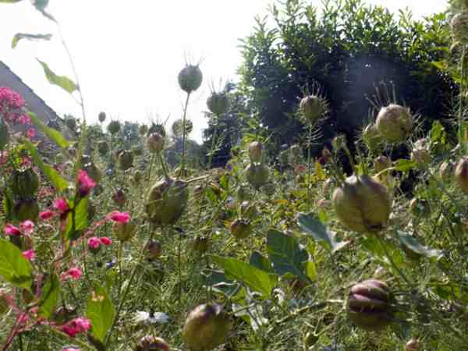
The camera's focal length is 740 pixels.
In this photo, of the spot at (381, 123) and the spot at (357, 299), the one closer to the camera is the spot at (357, 299).
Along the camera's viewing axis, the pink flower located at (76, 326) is 0.402 m out.
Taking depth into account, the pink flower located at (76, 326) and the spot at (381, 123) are 0.288 m apart.
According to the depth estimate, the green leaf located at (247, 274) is 0.446 m from the camera.
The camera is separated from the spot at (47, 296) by 0.399 m.
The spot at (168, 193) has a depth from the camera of 0.490 m.
